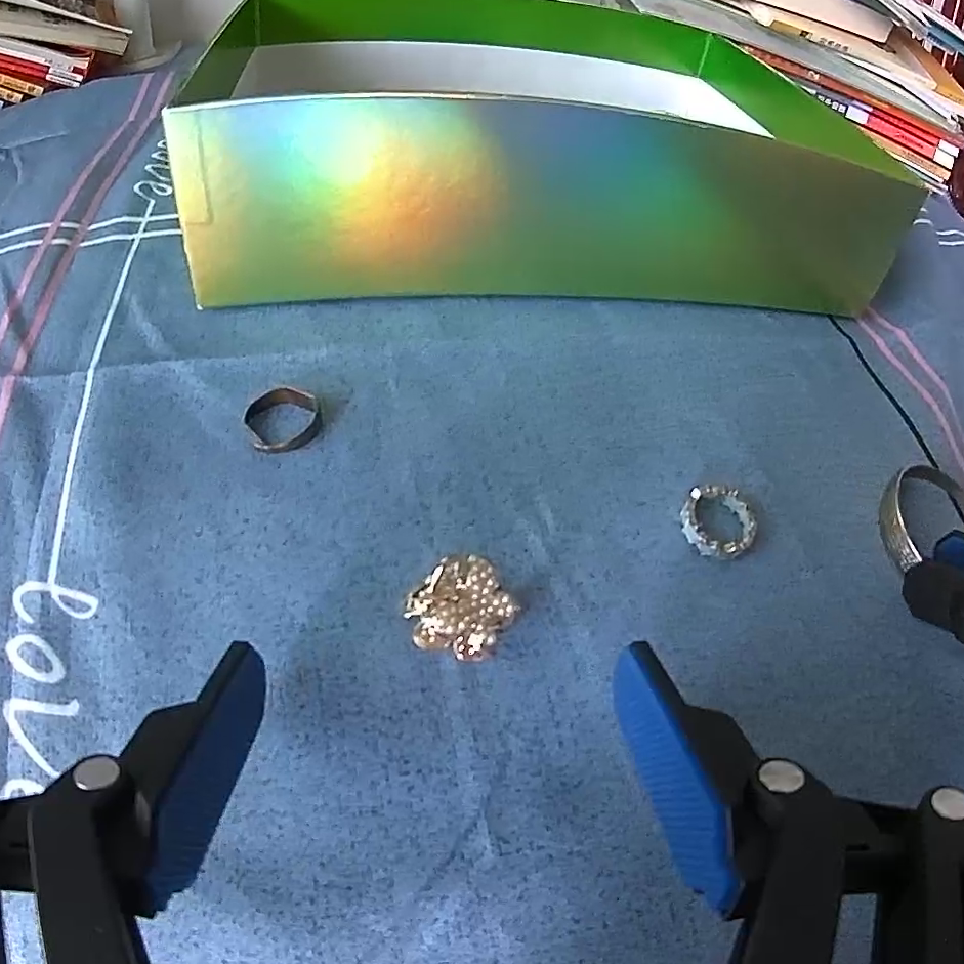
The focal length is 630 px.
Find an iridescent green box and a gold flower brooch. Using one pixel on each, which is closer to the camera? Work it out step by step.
Iridescent green box: pixel (519, 207), depth ≈ 17.6 cm
Gold flower brooch: pixel (463, 622), depth ≈ 12.6 cm
Comparison: 12.6 < 17.6
Answer: gold flower brooch
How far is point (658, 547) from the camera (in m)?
0.155
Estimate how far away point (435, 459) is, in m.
0.166
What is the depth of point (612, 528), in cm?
15.8
